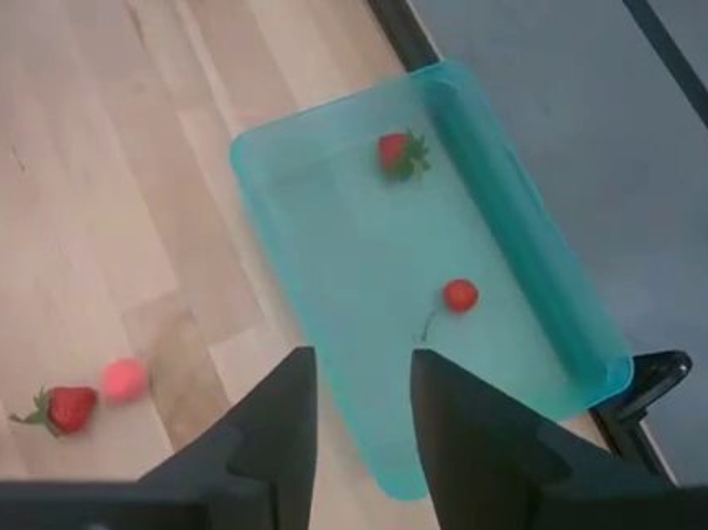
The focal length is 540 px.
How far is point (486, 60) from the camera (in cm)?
152.6
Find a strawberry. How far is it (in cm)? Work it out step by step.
Position in the image: (66, 404)
Edge pixels: (52, 389), (52, 435)
Span in the image = 435 − 389 = 46 px
Actual span ≈ 2.9 cm
Depth = focal length × actual span / span in the image = 540 × 2.9 / 46 = 34.0 cm
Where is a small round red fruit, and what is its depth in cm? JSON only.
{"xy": [461, 293], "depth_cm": 39.7}
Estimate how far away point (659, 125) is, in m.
1.523
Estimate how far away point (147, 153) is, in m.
0.412
